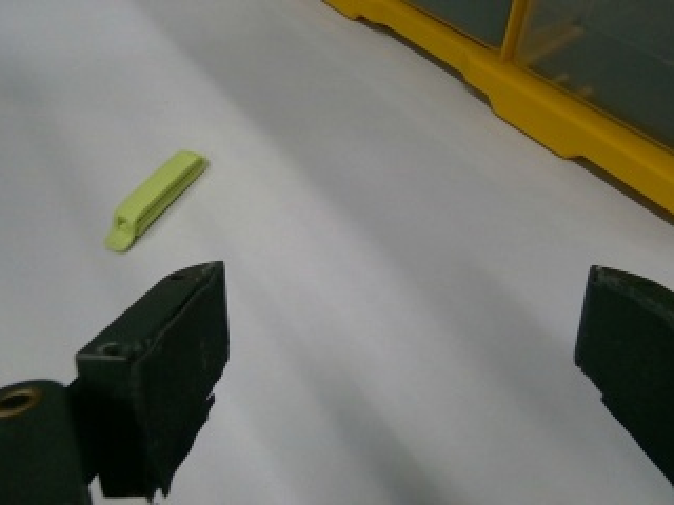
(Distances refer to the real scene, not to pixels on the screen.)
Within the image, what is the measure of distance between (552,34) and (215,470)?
0.247 m

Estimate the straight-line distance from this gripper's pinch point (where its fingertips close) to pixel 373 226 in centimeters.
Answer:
11.1

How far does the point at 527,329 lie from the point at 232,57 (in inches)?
10.44

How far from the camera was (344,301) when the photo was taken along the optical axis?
196 mm

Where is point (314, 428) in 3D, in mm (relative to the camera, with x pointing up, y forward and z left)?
(-63, 165, 8)

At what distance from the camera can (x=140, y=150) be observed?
0.878ft

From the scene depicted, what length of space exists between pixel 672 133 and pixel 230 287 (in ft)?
0.690

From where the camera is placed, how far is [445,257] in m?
0.206

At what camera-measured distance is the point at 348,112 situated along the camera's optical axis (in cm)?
27.6

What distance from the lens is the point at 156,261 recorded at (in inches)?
8.54

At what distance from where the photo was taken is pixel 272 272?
8.21 inches

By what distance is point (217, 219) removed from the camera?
231mm

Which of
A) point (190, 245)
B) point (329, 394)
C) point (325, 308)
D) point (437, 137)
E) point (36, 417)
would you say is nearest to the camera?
point (36, 417)

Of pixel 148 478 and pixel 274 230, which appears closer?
pixel 148 478

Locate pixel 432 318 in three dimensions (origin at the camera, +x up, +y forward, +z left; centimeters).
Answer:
(-2.7, 18.8, -4.0)

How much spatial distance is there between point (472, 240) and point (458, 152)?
6.2cm

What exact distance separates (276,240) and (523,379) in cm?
12.3

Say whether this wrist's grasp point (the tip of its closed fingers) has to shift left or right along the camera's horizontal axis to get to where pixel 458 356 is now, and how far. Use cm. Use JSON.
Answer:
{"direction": "right", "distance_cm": 3.3}

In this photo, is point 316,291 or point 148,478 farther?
point 316,291

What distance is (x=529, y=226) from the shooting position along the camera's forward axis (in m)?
0.213

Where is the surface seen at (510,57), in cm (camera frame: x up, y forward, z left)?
(10.9, 25.0, -9.7)

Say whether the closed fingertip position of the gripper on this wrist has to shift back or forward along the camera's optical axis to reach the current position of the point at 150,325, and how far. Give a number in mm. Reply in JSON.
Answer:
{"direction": "back", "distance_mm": 41}

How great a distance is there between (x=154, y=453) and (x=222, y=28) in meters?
0.351

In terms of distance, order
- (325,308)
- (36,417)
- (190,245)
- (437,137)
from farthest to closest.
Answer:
(437,137)
(190,245)
(325,308)
(36,417)

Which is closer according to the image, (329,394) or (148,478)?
(148,478)

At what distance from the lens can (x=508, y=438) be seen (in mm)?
157

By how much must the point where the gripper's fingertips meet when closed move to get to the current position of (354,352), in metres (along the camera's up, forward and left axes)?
(-0.033, 0.070, 0.007)
